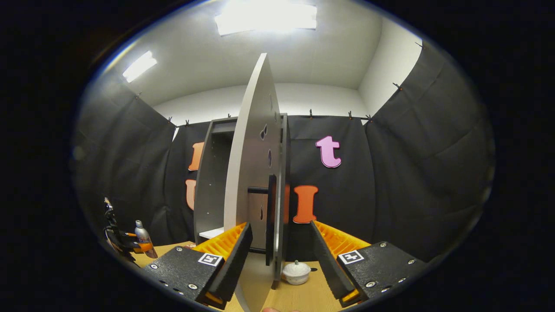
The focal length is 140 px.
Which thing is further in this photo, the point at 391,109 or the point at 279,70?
the point at 279,70

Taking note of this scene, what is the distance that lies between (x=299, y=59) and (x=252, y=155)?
8.365ft

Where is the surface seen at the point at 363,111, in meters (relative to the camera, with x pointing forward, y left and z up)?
(2.010, -1.488, 0.971)

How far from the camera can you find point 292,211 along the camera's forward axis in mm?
852

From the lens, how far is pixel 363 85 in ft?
6.716

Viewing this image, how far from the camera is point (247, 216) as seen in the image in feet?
0.537

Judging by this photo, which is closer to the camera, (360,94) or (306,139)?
(306,139)

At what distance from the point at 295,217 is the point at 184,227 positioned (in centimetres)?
98.7

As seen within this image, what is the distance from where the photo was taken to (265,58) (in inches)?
10.47

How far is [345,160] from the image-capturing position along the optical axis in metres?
0.943

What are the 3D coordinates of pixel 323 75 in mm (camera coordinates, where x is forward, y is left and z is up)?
(2116, -852, 1834)

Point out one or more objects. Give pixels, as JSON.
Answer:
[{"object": "small white lidded pot", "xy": [296, 272]}]

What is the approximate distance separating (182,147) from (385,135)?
6.224ft

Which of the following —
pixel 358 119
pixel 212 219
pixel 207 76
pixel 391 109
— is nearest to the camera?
pixel 212 219

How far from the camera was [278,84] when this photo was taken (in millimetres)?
2413

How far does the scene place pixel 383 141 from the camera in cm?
82.0

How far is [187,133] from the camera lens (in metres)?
1.338

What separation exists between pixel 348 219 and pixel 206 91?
3.473 m
